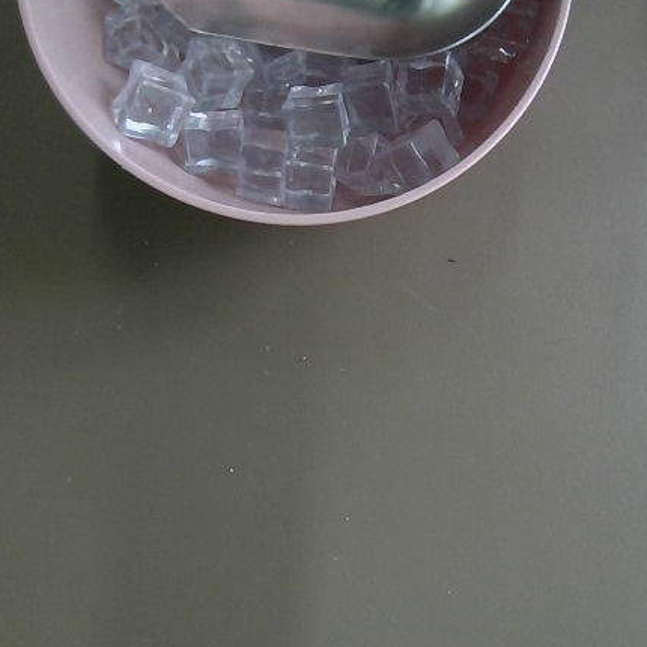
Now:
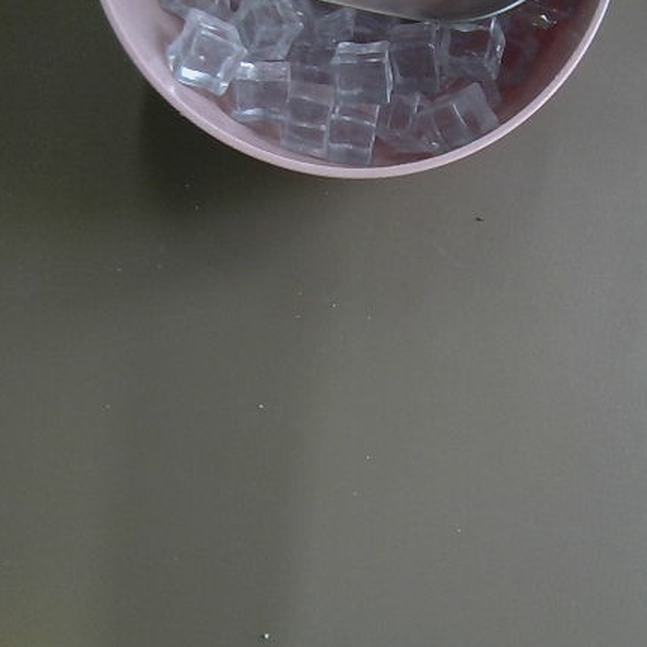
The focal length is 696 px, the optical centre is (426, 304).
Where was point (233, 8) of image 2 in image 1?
[181, 58]
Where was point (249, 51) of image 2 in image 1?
[197, 101]
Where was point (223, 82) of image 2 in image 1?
[172, 133]
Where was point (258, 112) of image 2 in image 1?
[211, 162]
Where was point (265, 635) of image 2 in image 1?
out of view
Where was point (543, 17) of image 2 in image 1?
[502, 50]
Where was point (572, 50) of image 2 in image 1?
[530, 80]
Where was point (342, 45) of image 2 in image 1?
[294, 90]
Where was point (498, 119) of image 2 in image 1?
[459, 155]
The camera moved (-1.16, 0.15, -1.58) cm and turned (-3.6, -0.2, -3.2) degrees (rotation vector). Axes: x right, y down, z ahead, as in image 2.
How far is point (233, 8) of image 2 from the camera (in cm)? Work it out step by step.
In image 1: (181, 58)
Lens distortion: small
With the camera's turn undone = (181, 58) rotated by (3.6, 0.2, 3.2) degrees = (193, -6)
Shift in x = 193 − 233 = -40 px
Pixels from centre = 193 − 426 = -233 px
Depth = (focal length × move right − pixels from centre × move ahead) ÷ shift = (696 × (-1.16) − (-233) × (-1.58)) ÷ (-40) = (-807.36 − 368.14) ÷ (-40) = -1175.5 ÷ (-40) = 29.4 cm
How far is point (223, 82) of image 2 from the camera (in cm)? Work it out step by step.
In image 1: (172, 133)
Lens distortion: small
With the camera's turn undone = (172, 133) rotated by (3.6, 0.2, 3.2) degrees = (181, 72)
Shift in x = 181 − 223 = -42 px
Pixels from centre = 181 − 426 = -245 px
Depth = (focal length × move right − pixels from centre × move ahead) ÷ shift = (696 × (-1.16) − (-245) × (-1.58)) ÷ (-42) = (-807.36 − 387.1) ÷ (-42) = -1194.46 ÷ (-42) = 28.4 cm
